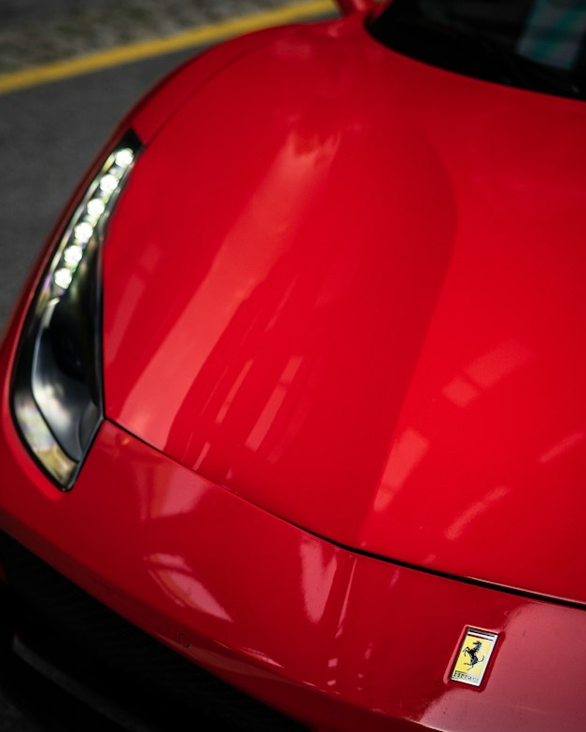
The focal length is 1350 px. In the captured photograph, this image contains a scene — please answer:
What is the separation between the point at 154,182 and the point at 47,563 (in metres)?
0.66

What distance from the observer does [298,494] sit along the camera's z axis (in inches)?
64.9

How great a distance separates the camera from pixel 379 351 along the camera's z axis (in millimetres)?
1770

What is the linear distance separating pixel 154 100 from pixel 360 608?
1.18 metres

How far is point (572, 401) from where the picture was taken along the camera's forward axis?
1677mm

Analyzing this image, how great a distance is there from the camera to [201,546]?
164 cm

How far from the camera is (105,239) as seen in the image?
209 cm

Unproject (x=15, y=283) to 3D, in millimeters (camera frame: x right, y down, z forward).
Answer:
(-808, -240, 3918)

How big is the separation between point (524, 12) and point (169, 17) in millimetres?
4381

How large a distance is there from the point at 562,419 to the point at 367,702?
1.41 feet

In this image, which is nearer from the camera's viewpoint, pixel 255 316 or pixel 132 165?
pixel 255 316

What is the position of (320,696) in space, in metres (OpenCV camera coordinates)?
(0.03, 0.37, 1.50)

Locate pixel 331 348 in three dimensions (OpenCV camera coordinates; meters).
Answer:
(0.05, -0.02, 1.79)

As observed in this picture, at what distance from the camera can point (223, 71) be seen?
2384 mm

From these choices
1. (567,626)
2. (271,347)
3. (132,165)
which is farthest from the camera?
(132,165)

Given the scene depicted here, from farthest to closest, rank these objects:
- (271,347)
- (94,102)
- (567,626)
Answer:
(94,102), (271,347), (567,626)

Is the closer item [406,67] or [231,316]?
[231,316]

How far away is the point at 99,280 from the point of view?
203cm

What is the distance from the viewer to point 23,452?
1.87 metres

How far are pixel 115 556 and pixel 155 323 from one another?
1.23 feet

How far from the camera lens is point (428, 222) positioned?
1.94m

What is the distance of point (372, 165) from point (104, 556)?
74 centimetres

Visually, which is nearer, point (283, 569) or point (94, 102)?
point (283, 569)
